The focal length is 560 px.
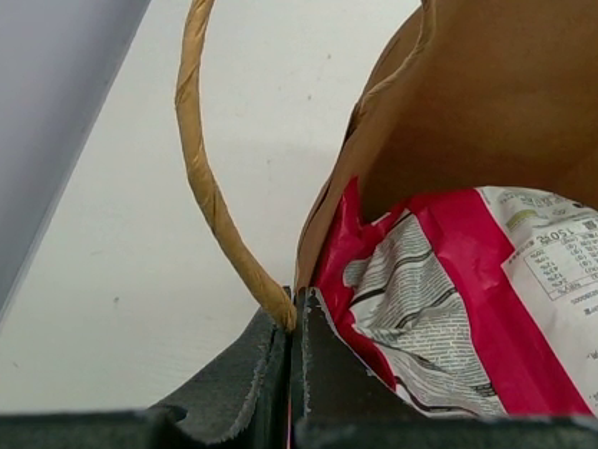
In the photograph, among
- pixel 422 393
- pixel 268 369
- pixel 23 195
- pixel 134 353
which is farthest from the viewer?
pixel 23 195

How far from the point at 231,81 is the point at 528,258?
0.42 meters

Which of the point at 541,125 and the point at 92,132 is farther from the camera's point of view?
the point at 92,132

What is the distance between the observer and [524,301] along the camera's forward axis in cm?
22.7

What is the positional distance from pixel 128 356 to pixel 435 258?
285mm

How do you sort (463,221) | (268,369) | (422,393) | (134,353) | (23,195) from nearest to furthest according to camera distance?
(268,369)
(422,393)
(463,221)
(134,353)
(23,195)

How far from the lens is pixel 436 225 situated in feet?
0.87

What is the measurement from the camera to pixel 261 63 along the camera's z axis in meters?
0.59

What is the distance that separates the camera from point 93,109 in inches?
22.98

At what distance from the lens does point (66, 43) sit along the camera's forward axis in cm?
54.6

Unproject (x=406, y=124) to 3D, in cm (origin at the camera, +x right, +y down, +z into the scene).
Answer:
(5.7, -5.3, 29.0)

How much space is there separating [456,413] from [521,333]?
42 mm

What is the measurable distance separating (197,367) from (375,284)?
0.23m

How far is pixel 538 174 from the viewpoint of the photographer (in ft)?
1.04

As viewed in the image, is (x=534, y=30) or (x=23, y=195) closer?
(x=534, y=30)

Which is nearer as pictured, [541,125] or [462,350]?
[462,350]

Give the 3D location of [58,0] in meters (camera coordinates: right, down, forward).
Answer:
(-0.225, -0.209, 0.523)

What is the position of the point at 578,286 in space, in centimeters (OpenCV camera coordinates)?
(11.2, 2.5, 21.7)

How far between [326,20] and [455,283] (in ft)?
1.52

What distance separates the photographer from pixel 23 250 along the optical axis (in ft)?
1.69

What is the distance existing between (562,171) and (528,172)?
0.02 metres

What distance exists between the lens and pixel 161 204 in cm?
51.0

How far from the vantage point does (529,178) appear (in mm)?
322
